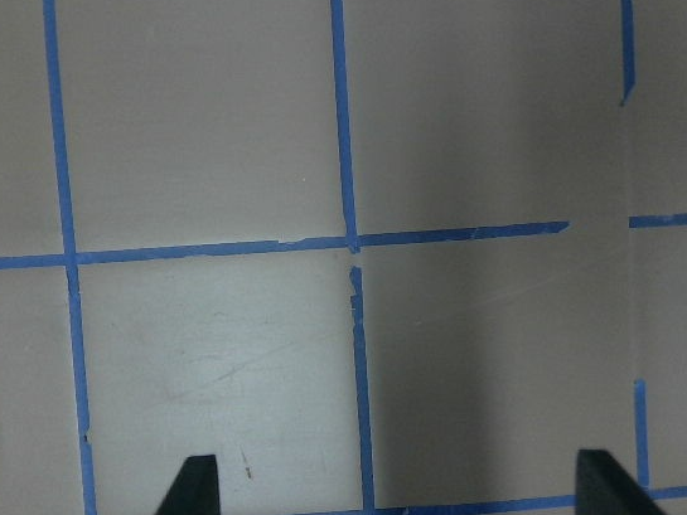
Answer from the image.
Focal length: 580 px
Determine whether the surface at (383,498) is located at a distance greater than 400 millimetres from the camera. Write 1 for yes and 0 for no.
1
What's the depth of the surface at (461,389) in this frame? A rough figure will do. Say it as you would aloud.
Five hundred nine millimetres
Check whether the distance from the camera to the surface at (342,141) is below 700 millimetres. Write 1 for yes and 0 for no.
1
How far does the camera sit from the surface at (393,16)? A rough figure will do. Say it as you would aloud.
Four hundred ninety-three millimetres
